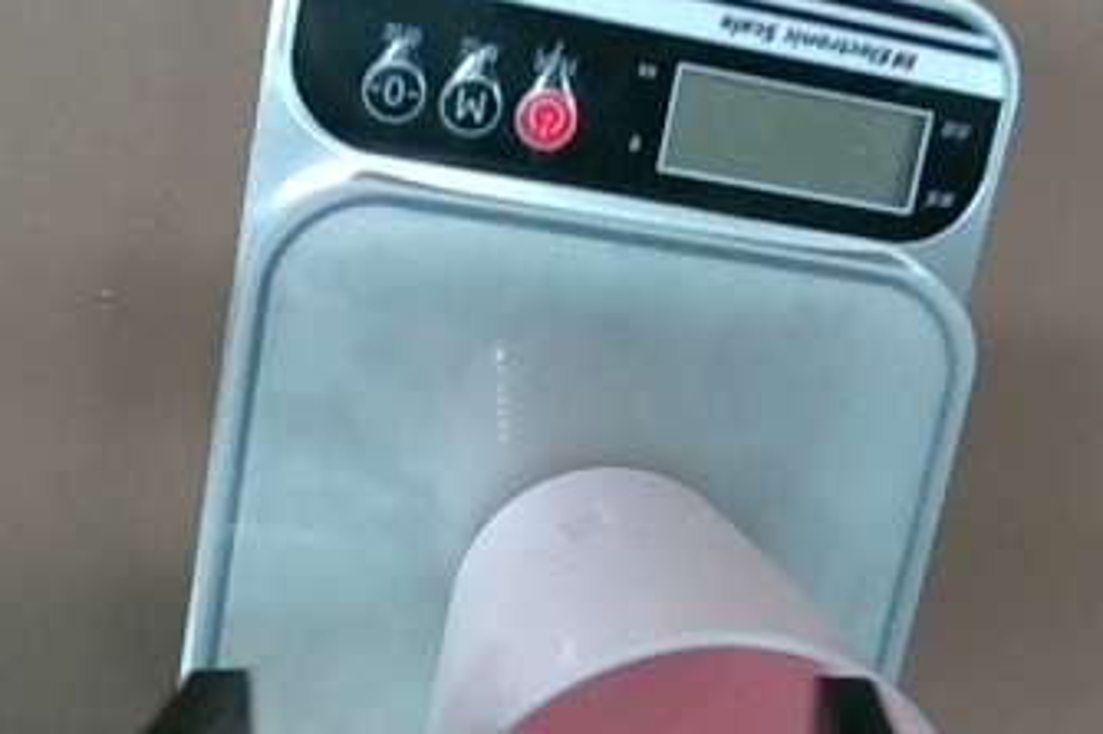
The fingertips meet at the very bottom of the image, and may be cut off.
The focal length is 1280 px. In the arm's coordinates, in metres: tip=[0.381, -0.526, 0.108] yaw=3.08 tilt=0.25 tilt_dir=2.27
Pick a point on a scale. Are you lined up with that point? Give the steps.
Scale: pixel (604, 399)
Going straight down, the gripper lands at: (515, 636)
Gap right in the image ≈ 0.023 m
Gap up in the image ≈ 0.010 m
Image right, in the arm's axes = (cos(yaw), sin(yaw)) = (cos(3.08), sin(3.08)) = (-0.998, 0.062)
Image up, in the arm's axes = (-sin(yaw), cos(yaw)) = (-0.062, -0.998)
Move = gap right × image right + gap up × image up = 0.023 × (-0.998, 0.062) + 0.010 × (-0.062, -0.998) = (-0.024, -0.009) m
New position = tip + move = (0.381, -0.526) + (-0.024, -0.009) = (0.357, -0.535) m
Distance to move = √((-0.024)² + (-0.009)²) = 0.026 m
Lined up (within 0.02 m)? 0.026 ≥ 0.02, so no
